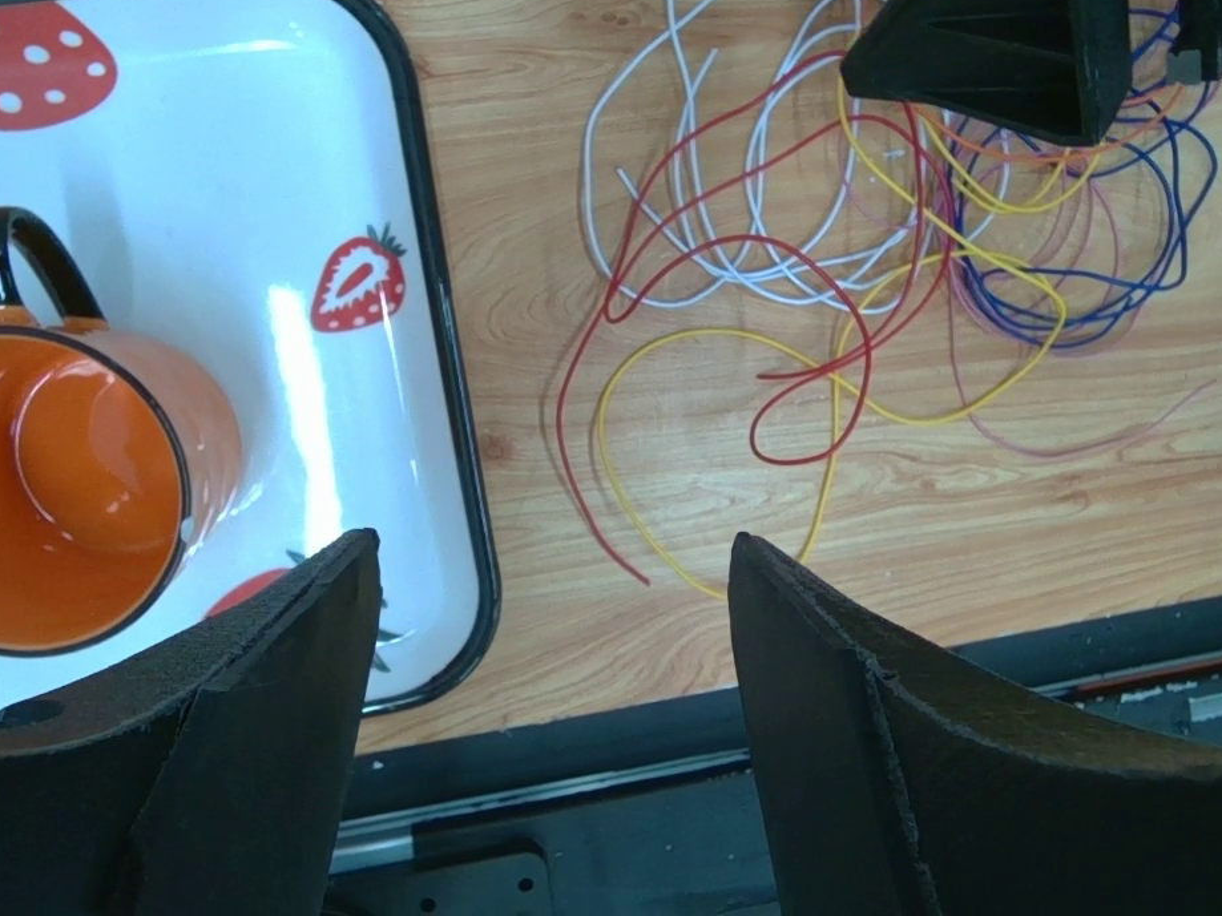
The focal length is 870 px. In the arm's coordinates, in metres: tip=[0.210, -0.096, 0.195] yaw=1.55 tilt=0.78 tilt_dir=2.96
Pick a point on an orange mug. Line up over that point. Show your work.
Orange mug: pixel (41, 455)
Spot straight below the gripper: (482, 442)
Gap right in the picture ≈ -0.155 m
Gap up in the picture ≈ -0.002 m
Picture right, in the arm's axes = (cos(yaw), sin(yaw)) = (cos(1.55), sin(1.55)) = (0.021, 1.000)
Picture up, in the arm's axes = (-sin(yaw), cos(yaw)) = (-1.000, 0.021)
Move = gap right × picture right + gap up × picture up = -0.155 × (0.021, 1.000) + (-0.002) × (-1.000, 0.021) = (-0.001, -0.155) m
New position = tip + move = (0.210, -0.096) + (-0.001, -0.155) = (0.209, -0.251) m
Length of the move = √((-0.001)² + (-0.155)²) = 0.155 m
Lined up already (within 0.02 m)? 0.155 ≥ 0.02, so no
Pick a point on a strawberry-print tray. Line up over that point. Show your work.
Strawberry-print tray: pixel (182, 109)
Spot straight below the gripper: (482, 442)
Gap right in the picture ≈ -0.105 m
Gap up in the picture ≈ 0.118 m
Picture right, in the arm's axes = (cos(yaw), sin(yaw)) = (cos(1.55), sin(1.55)) = (0.021, 1.000)
Picture up, in the arm's axes = (-sin(yaw), cos(yaw)) = (-1.000, 0.021)
Move = gap right × picture right + gap up × picture up = -0.105 × (0.021, 1.000) + 0.118 × (-1.000, 0.021) = (-0.120, -0.103) m
New position = tip + move = (0.210, -0.096) + (-0.120, -0.103) = (0.090, -0.199) m
Length of the move = √((-0.120)² + (-0.103)²) = 0.158 m
Lined up already (within 0.02 m)? 0.158 ≥ 0.02, so no
